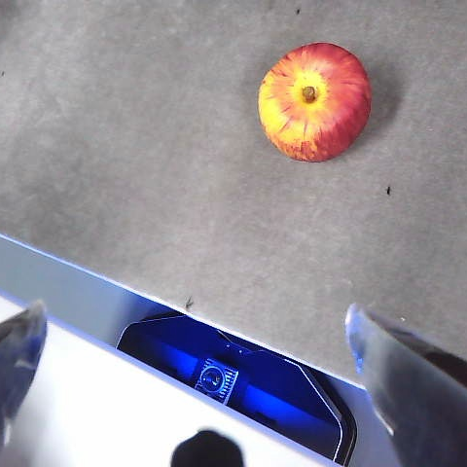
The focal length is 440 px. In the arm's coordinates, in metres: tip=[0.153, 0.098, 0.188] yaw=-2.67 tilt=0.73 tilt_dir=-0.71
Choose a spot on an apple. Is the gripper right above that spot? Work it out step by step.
Apple: at (314, 97)
Where the gripper would land: (284, 344)
Error right in the picture ≈ 0.035 m
Error up in the picture ≈ 0.144 m
Picture right, in the arm's axes = (cos(yaw), sin(yaw)) = (cos(-2.67), sin(-2.67)) = (-0.891, -0.454)
Picture up, in the arm's axes = (-sin(yaw), cos(yaw)) = (0.454, -0.891)
Move = error right × picture right + error up × picture up = 0.035 × (-0.891, -0.454) + 0.144 × (0.454, -0.891) = (0.034, -0.144) m
Goal = tip + move = (0.153, 0.098) + (0.034, -0.144) = (0.187, -0.046) m
Distance to move = √(0.034² + (-0.144)²) = 0.148 m
Lined up (within 0.02 m)? 0.148 ≥ 0.02, so no
